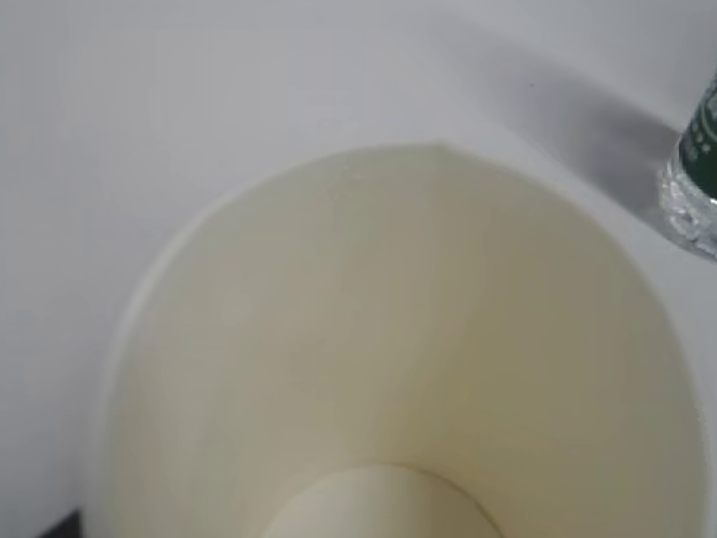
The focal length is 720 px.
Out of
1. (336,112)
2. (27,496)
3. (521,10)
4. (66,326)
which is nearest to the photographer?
(27,496)

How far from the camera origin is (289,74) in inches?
12.60

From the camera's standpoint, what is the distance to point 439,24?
0.35 metres

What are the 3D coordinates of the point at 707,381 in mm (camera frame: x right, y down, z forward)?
(112, 36, 229)

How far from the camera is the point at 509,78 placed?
327 mm

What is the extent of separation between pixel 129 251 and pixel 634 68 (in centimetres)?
24.2

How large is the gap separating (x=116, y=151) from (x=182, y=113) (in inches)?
1.28

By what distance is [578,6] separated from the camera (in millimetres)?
369

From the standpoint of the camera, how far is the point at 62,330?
0.752 feet

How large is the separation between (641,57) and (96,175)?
25.2 centimetres

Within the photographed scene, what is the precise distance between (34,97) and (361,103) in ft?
0.44

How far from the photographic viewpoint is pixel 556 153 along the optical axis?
29.6 centimetres

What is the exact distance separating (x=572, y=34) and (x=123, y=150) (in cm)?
21.9

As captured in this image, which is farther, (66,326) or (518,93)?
(518,93)

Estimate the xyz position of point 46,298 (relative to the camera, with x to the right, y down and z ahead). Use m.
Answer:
(-0.100, 0.009, 0.237)

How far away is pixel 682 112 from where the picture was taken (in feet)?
1.04

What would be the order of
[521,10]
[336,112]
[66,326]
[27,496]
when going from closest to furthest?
[27,496] < [66,326] < [336,112] < [521,10]

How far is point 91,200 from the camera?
0.871ft

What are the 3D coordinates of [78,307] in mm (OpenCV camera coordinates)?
(-89, 12, 235)

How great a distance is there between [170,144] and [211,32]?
0.08 metres

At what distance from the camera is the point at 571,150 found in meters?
0.30
